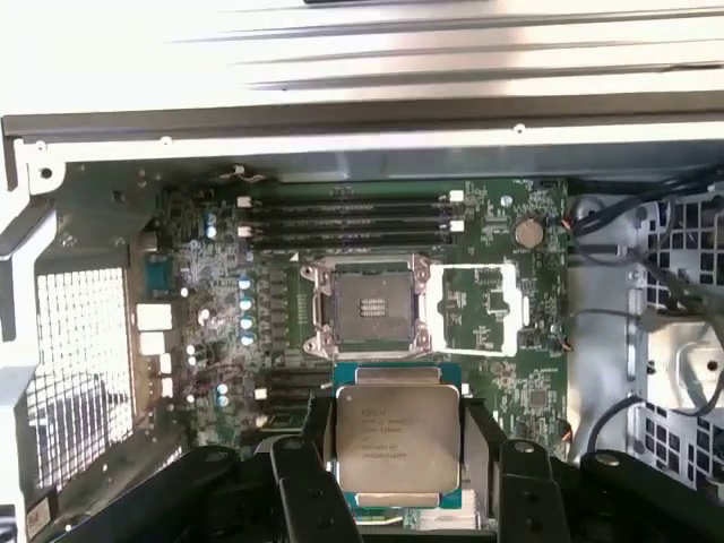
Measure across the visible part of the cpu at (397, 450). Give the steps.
True span ≈ 4.9 cm
Edges: (397, 508), (399, 366)
Span in the image = √((399 - 397)² + (508 - 366)²) = 142 px
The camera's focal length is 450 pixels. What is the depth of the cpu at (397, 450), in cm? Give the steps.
Distance from the camera = focal length × true span / span in the image = 450 × 4.9 / 142 = 15.5 cm
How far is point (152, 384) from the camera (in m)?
0.314
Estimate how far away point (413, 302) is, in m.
0.326
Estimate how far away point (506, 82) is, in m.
0.173
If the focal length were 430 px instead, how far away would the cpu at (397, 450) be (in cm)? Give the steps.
Distance from the camera = focal length × true span / span in the image = 430 × 4.9 / 142 = 14.8 cm
